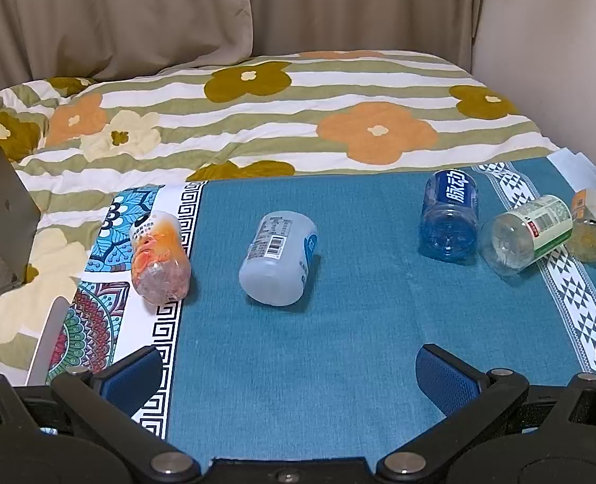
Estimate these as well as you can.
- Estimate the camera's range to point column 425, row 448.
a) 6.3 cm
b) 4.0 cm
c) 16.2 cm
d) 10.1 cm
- a) 6.3 cm
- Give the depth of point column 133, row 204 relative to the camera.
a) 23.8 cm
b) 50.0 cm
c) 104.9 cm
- b) 50.0 cm
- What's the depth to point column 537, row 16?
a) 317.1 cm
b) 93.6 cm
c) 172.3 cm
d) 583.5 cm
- b) 93.6 cm
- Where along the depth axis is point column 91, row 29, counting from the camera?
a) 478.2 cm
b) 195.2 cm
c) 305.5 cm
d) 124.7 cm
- d) 124.7 cm
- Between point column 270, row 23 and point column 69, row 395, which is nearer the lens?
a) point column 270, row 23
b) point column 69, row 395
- b) point column 69, row 395
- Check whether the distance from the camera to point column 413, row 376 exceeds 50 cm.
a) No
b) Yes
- a) No
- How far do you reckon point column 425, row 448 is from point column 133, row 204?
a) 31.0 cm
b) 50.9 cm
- b) 50.9 cm
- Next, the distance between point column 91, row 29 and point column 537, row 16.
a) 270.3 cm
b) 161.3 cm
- b) 161.3 cm
